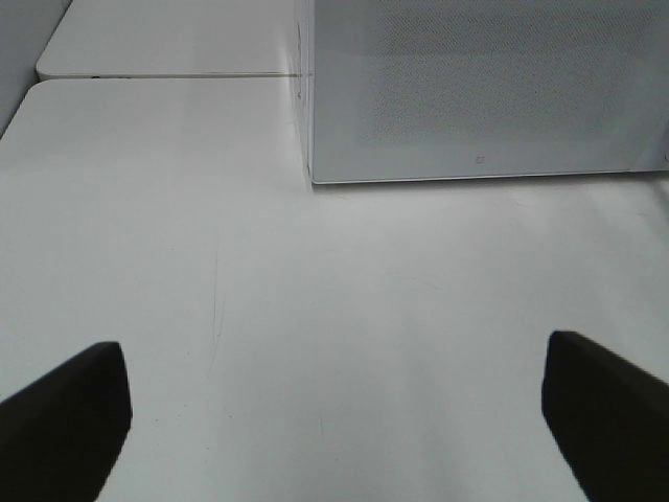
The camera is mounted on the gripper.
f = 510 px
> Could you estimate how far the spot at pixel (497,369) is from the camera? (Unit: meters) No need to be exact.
0.42
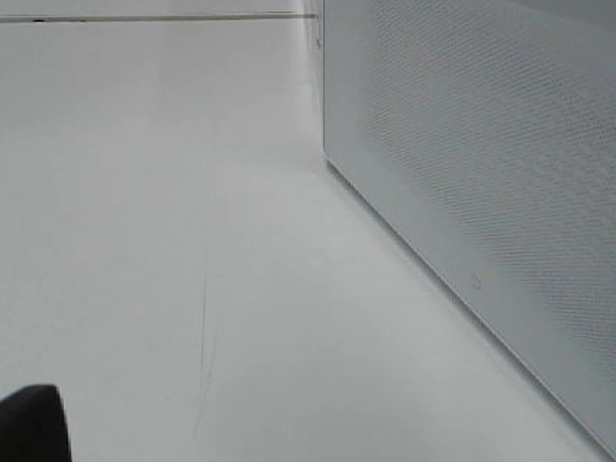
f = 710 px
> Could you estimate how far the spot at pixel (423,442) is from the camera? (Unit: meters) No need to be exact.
0.41
